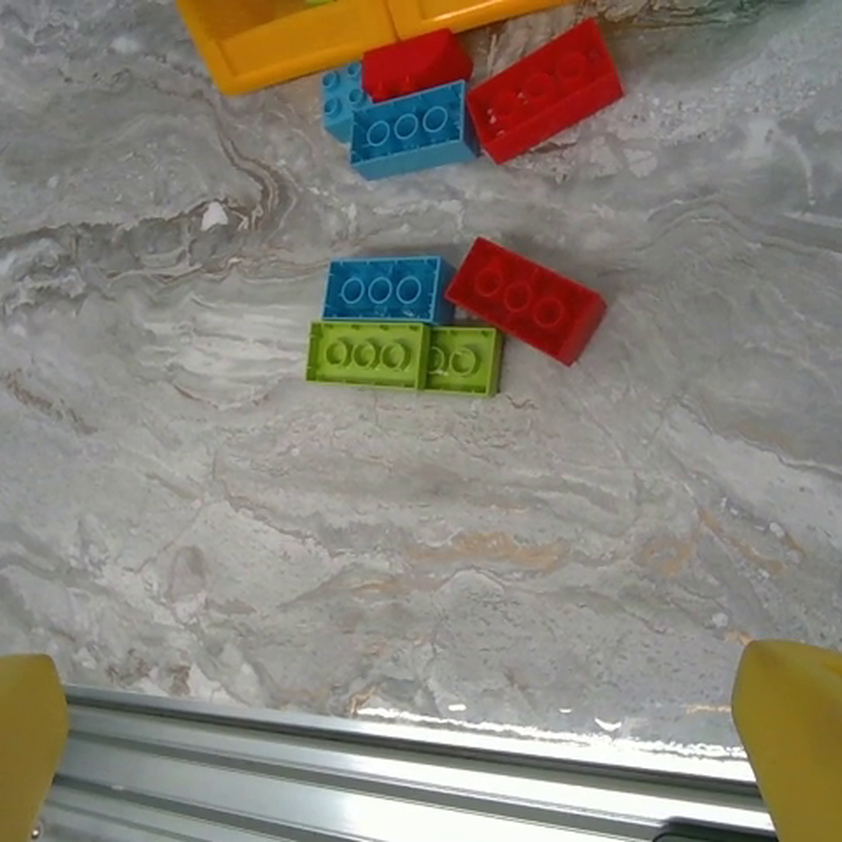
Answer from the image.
My fingers reach the red lego at column 567, row 79 once I move eight centimetres to the right, eight centimetres up and twenty-seven centimetres forward.
The distance between the lens and the blue brick at column 421, row 130 is thirty-four centimetres.
Along its own axes, the gripper should go toward the blue brick at column 421, row 130 by one centimetre to the right and six centimetres up.
